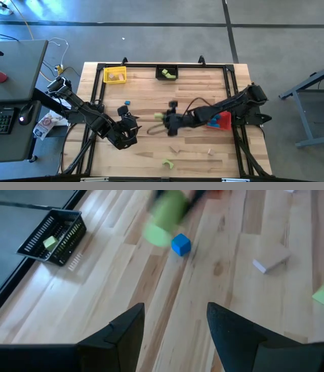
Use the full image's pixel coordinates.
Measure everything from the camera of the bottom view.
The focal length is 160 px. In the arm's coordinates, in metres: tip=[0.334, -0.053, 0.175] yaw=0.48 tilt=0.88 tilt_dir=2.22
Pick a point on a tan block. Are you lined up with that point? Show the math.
Tan block: at (271, 260)
Where the gripper would land if lowered straight down: (192, 348)
Offset right in the picture ≈ 0.158 m
Offset up in the picture ≈ 0.143 m
Picture right, in the arm's axes = (cos(yaw), sin(yaw)) = (cos(0.48), sin(0.48)) = (0.887, 0.462)
Picture up, in the arm's axes = (-sin(yaw), cos(yaw)) = (-0.462, 0.887)
Move = offset right · picture right + offset up · picture up = 0.158 · (0.887, 0.462) + 0.143 · (-0.462, 0.887) = (0.074, 0.200) m
New position = tip + move = (0.334, -0.053) + (0.074, 0.200) = (0.408, 0.147) m
Distance to move = √(0.074² + 0.200²) = 0.213 m
Lined up (within 0.02 m)? 0.213 ≥ 0.02, so no
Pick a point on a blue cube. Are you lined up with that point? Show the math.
Blue cube: at (181, 243)
Where the gripper would land if lowered straight down: (192, 348)
Offset right in the picture ≈ -0.004 m
Offset up in the picture ≈ 0.197 m
Picture right, in the arm's axes = (cos(yaw), sin(yaw)) = (cos(0.48), sin(0.48)) = (0.887, 0.462)
Picture up, in the arm's axes = (-sin(yaw), cos(yaw)) = (-0.462, 0.887)
Move = offset right · picture right + offset up · picture up = -0.004 · (0.887, 0.462) + 0.197 · (-0.462, 0.887) = (-0.095, 0.173) m
New position = tip + move = (0.334, -0.053) + (-0.095, 0.173) = (0.239, 0.120) m
Distance to move = √((-0.095)² + 0.173²) = 0.197 m
Lined up (within 0.02 m)? 0.197 ≥ 0.02, so no
